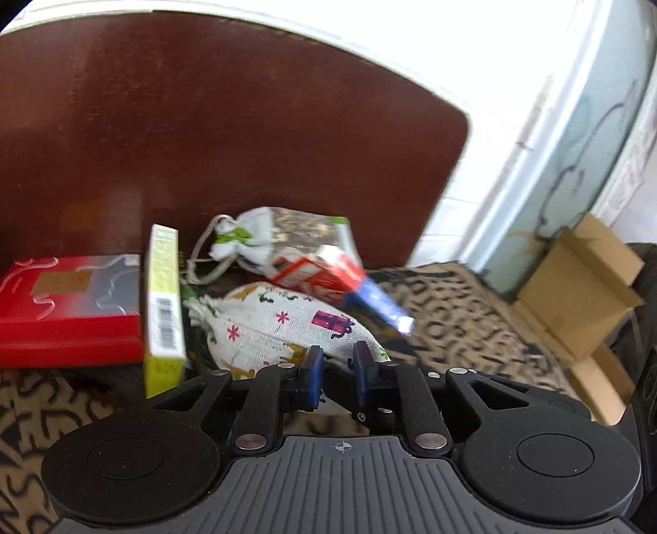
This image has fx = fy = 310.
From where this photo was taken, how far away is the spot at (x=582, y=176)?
68.2 centimeters.
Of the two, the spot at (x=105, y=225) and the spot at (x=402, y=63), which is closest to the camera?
The spot at (x=105, y=225).
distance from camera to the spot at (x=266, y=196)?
26.1 centimeters.
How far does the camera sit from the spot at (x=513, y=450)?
5.1 centimeters.
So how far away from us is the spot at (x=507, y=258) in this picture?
73.0 centimeters.
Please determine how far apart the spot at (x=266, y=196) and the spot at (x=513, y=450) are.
25.8 centimeters.
